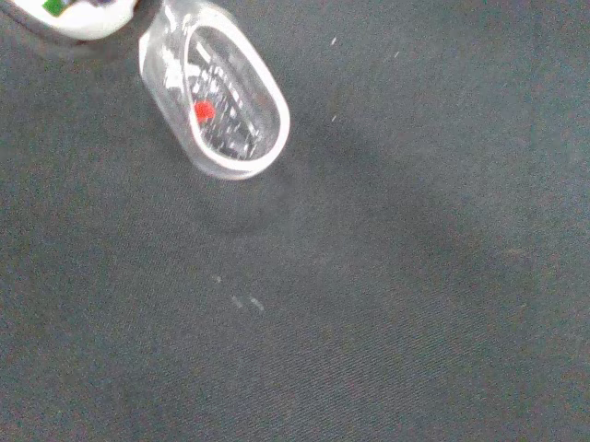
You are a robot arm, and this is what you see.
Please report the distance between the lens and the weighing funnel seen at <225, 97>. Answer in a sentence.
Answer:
The weighing funnel seen at <225, 97> sits about 203 mm away.
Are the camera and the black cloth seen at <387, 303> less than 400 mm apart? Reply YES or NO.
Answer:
YES.
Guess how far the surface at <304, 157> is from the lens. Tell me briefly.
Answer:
Roughly 206 mm.
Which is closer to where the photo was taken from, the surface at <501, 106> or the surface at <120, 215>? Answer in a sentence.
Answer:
The surface at <120, 215> is nearer.
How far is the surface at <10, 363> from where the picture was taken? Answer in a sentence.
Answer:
The surface at <10, 363> sits about 153 mm away.
